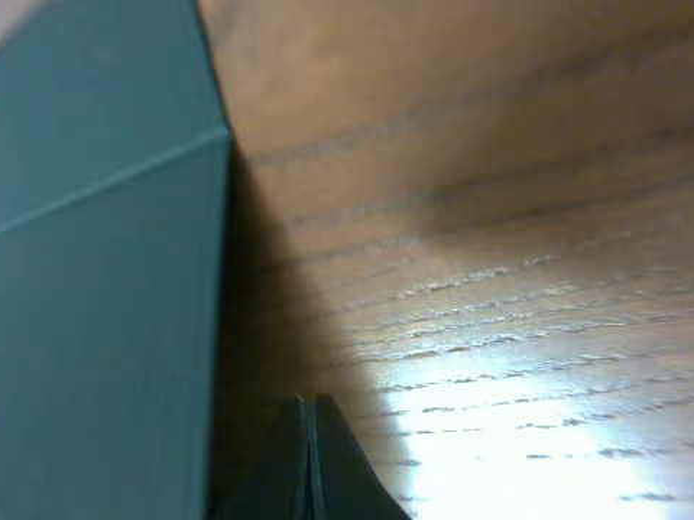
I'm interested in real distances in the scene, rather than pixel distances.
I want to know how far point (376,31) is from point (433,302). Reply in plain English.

About 0.071 meters.

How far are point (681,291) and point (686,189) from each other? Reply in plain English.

~0.021 meters

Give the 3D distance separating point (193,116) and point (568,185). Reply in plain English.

Straight line: 0.112 meters.

